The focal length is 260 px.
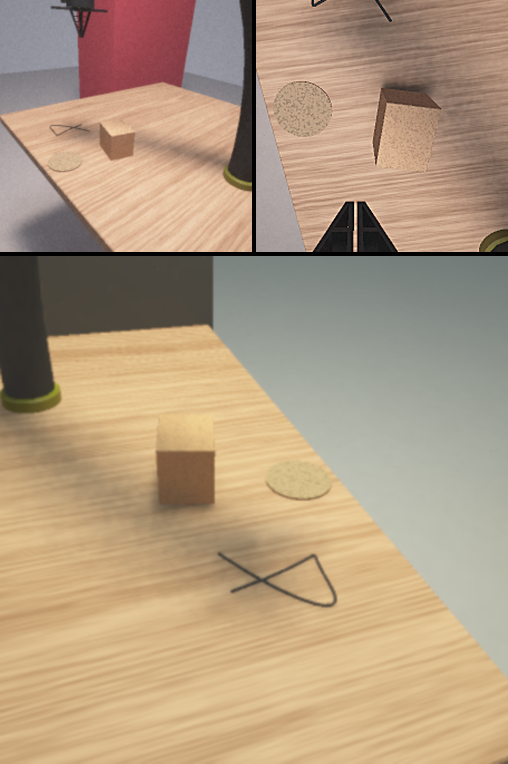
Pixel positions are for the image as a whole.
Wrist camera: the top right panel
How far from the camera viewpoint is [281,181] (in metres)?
1.353

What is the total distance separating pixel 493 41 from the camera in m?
0.374

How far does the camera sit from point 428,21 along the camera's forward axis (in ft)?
1.162

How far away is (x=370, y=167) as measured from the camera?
43.2 cm

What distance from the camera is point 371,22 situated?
34.7 centimetres

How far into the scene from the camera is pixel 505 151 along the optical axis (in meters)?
0.444

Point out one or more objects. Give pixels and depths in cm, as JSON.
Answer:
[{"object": "coaster", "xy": [302, 108], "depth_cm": 37.8}, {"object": "box", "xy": [404, 130], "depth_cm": 32.7}]

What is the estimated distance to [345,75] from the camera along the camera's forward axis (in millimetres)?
370

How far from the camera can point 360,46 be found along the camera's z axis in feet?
1.171
